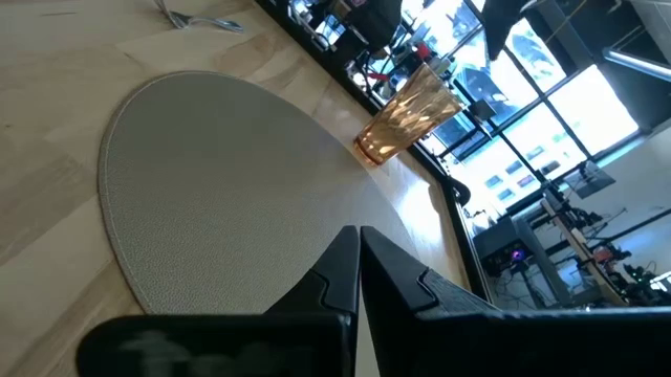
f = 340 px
Query: For a loop over y counting down from height-1 in top-left-origin pixel coordinates, which is reached first, the amber cup near (x=425, y=104) or the silver utensil near (x=182, y=21)?
Result: the amber cup
Query: If this photo were mirrored left-to-right, would the amber cup near (x=425, y=104) appear on the right or left of the silver utensil near (x=182, y=21)?
Result: left
Query: With x counting up from the image's left edge, would assigning the silver utensil near (x=182, y=21)'s x to the amber cup near (x=425, y=104) by mistake give an x that is too large or too small?
Result: too small
Query: A horizontal line sweeps down the photo from the top edge. Which of the amber cup near (x=425, y=104) or the silver utensil near (x=182, y=21) does it touch first?
Result: the silver utensil
